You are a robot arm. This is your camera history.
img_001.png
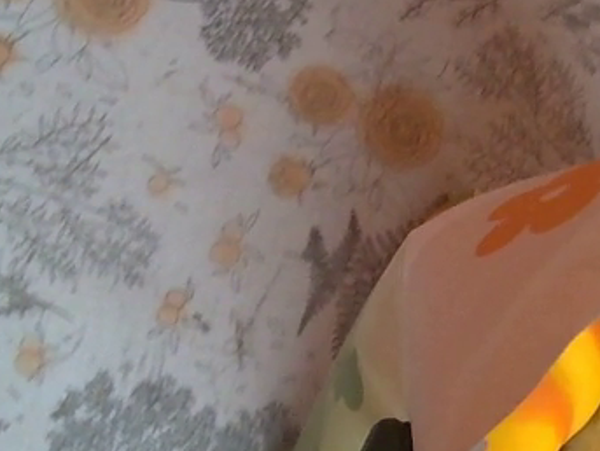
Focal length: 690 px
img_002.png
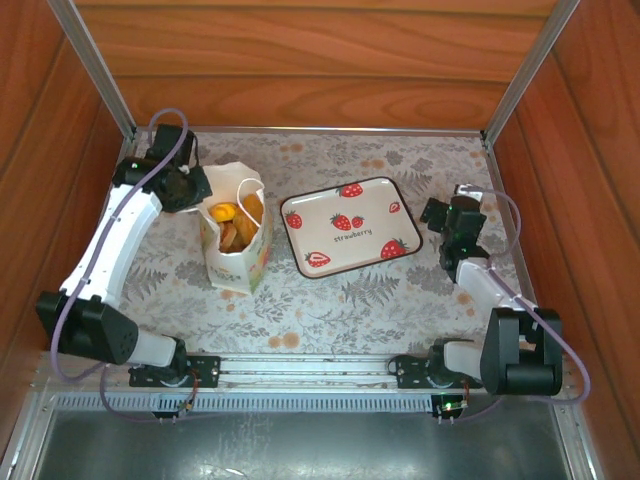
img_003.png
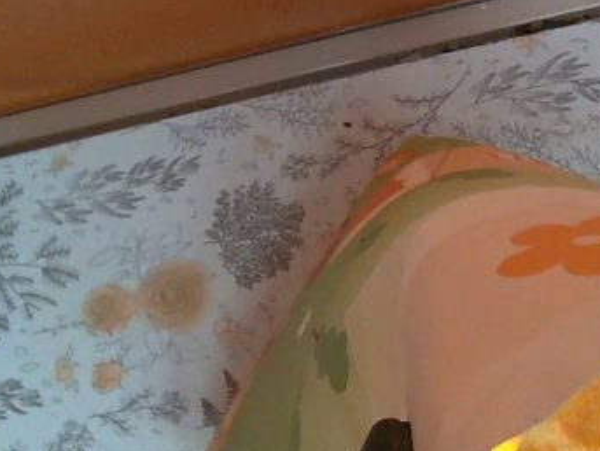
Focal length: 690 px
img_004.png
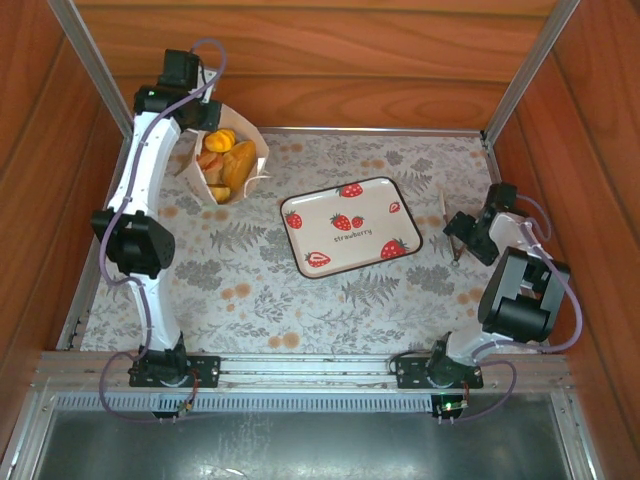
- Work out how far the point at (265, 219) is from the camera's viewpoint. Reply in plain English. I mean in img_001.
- In camera coordinates, the point at (265, 219) has a depth of 0.316 metres.
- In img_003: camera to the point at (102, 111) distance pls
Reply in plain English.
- The depth of the point at (102, 111) is 0.466 metres.
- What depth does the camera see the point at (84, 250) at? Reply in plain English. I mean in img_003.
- The point at (84, 250) appears at a camera distance of 0.431 metres.
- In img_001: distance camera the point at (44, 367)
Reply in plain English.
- Looking through the camera, the point at (44, 367) is about 0.313 metres away.
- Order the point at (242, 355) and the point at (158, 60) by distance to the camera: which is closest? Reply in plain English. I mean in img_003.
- Depth-wise, of the point at (242, 355) and the point at (158, 60), the nearer is the point at (242, 355).
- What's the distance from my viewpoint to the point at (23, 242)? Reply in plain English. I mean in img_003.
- The picture puts the point at (23, 242) at a depth of 0.444 metres.
